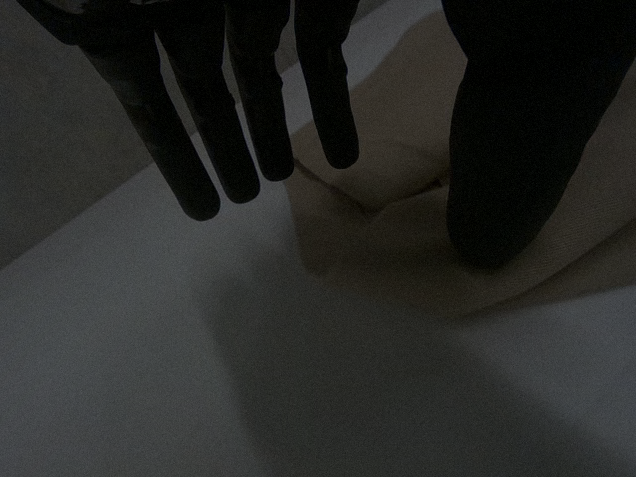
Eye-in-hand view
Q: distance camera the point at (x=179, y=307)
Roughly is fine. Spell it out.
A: Twenty-two centimetres
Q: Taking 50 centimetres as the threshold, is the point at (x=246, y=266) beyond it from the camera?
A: No
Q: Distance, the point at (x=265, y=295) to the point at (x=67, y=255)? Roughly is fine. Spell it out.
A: Thirty centimetres
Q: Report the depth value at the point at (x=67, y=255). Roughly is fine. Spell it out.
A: Thirty-nine centimetres
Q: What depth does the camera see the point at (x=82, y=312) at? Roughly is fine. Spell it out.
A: Twenty-six centimetres
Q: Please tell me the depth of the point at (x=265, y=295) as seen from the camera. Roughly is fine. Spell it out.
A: Twenty centimetres
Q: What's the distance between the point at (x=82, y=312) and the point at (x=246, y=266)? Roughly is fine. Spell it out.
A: Thirteen centimetres
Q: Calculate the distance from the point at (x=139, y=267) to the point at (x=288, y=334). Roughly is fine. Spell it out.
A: Fifteen centimetres
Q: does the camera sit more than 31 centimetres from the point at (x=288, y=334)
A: No
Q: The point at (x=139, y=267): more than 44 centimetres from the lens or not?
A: No
